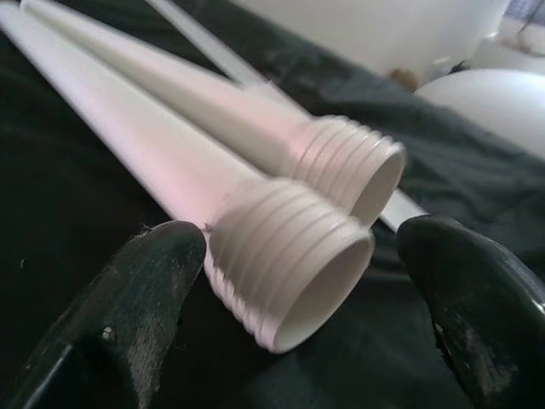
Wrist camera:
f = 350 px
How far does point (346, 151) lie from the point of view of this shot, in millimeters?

133 mm

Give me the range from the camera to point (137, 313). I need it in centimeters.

6.1 cm

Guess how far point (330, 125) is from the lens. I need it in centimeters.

14.4 cm

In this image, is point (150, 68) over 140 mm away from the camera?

Yes

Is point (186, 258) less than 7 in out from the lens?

Yes

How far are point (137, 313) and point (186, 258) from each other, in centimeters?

2.3 cm

